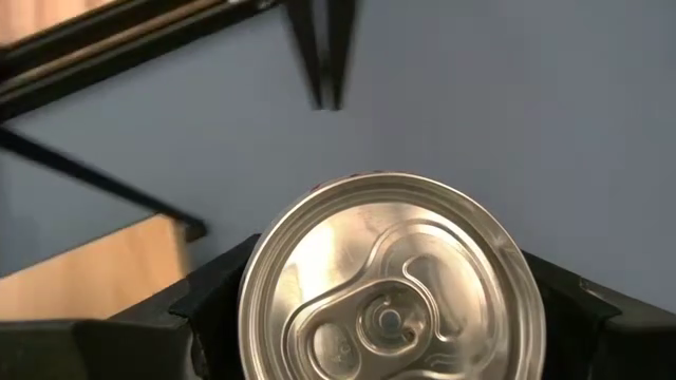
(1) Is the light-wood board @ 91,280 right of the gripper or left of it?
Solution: Left, as far as I can tell.
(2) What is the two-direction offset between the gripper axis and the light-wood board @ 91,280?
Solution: Move 6.9 in left and 2.9 in down.
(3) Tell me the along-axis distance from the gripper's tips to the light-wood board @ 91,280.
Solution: 3.7 in forward.
